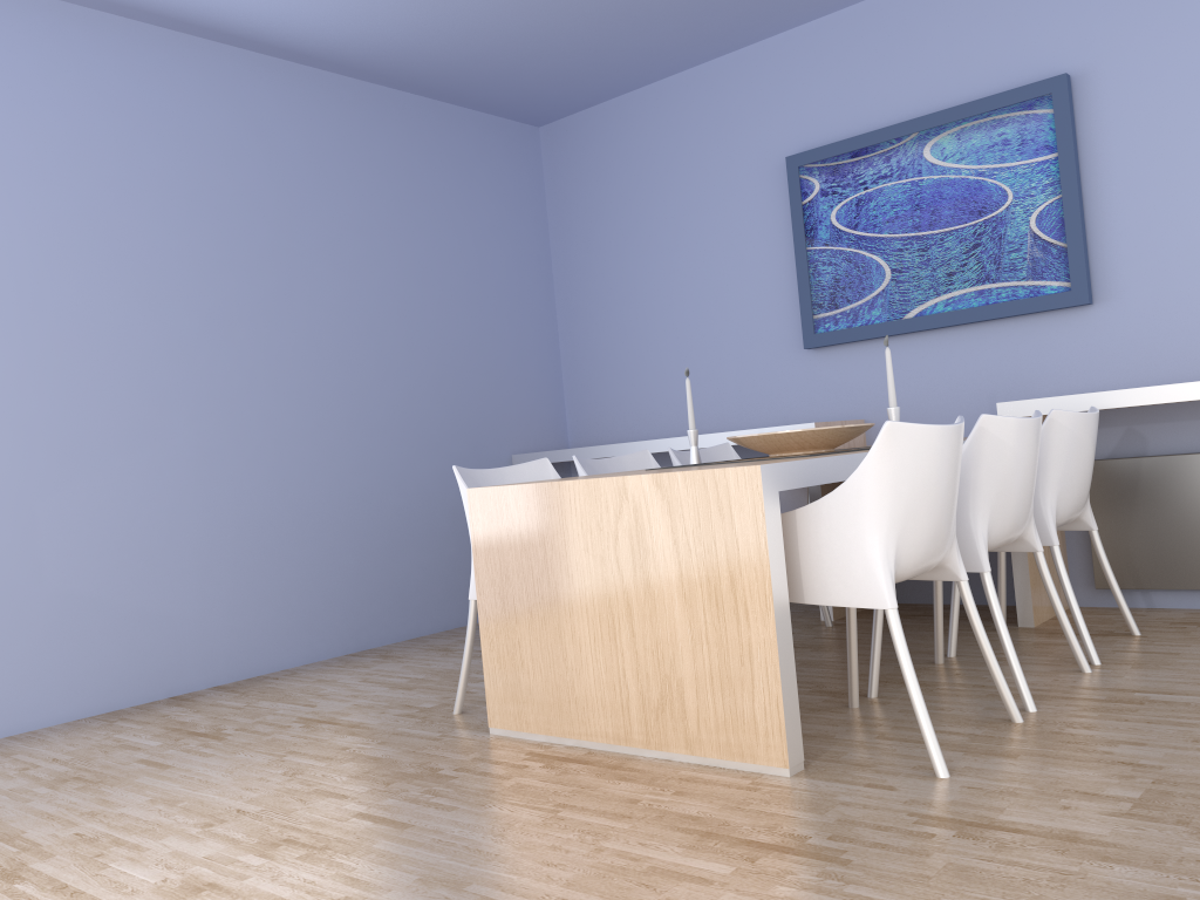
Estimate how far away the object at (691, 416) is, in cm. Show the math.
Endpoints: (686, 370), (696, 464)
True size ≈ 33.7 cm
Size in the image = √((696 - 686)² + (464 - 370)²) = 95 px
Focal length ≈ 1040 px
Depth = focal length · true size / size in the image = 1040 · 33.7 / 95 = 368.9 cm
